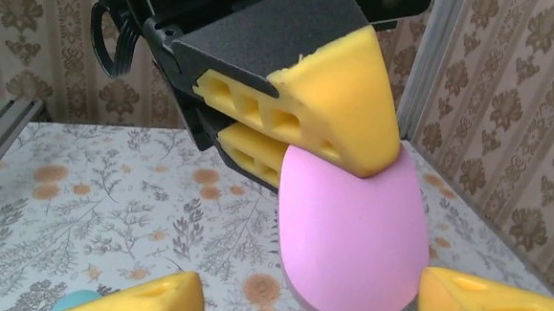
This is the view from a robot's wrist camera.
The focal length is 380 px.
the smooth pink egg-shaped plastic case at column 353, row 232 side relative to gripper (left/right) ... right
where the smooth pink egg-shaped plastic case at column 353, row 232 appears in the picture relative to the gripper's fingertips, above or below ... above
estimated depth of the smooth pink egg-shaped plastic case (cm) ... 9.5
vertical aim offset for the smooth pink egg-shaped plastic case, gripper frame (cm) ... 1.2 up
